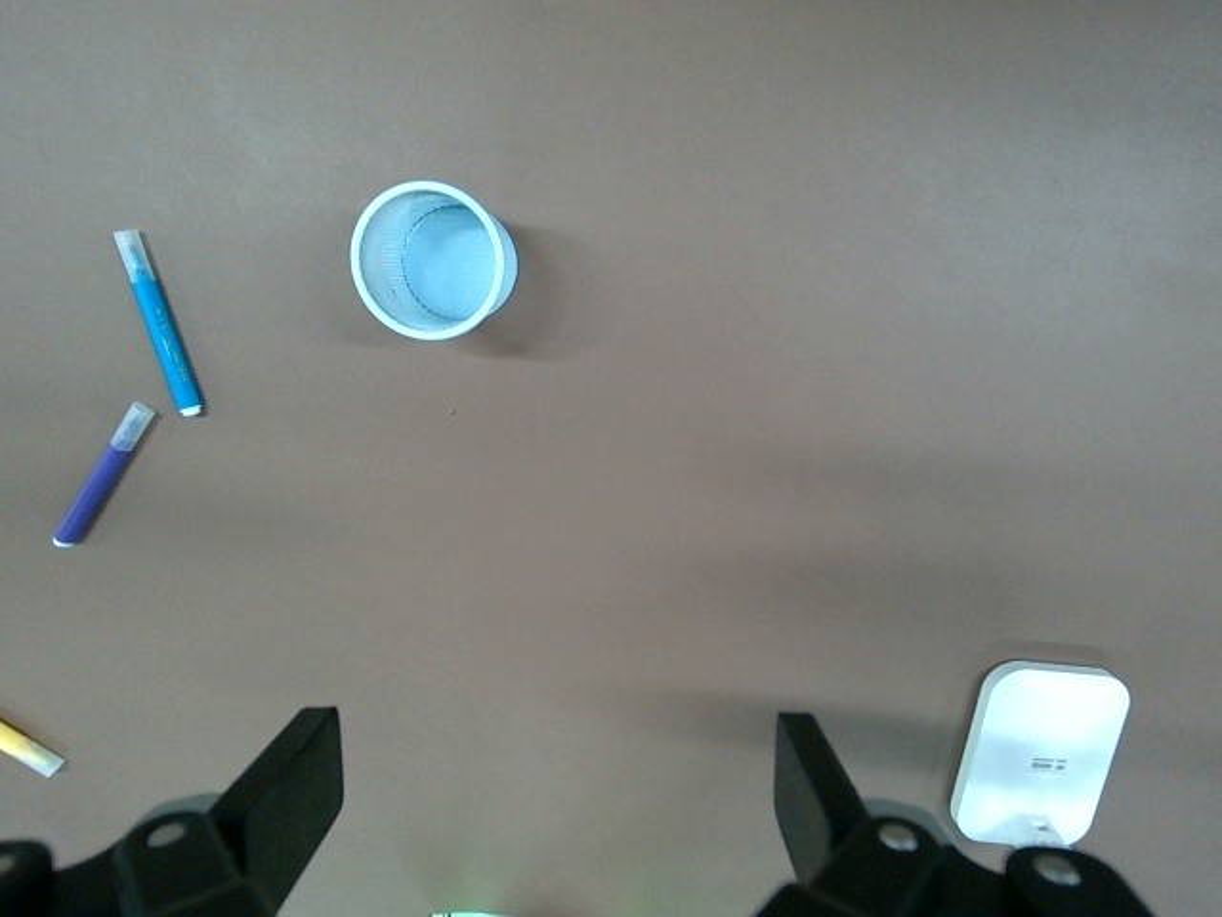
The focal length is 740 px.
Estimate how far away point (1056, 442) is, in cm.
56.3
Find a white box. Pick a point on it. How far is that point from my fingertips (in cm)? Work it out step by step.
Where the fingertips would meet: pixel (566, 730), depth ≈ 16.4 cm
White box: pixel (1039, 755), depth ≈ 61.3 cm
Ahead = object depth - fingertip depth = 61.3 - 16.4 = 44.9 cm
Right of the fingertips ≈ 36.6 cm
Down from the fingertips ≈ 18.7 cm
Straight-line distance = √(ahead² + right² + down²) = √(44.9² + 36.6² + 18.7²) = 60.9 cm
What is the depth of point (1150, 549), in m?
0.586
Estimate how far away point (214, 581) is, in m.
0.581
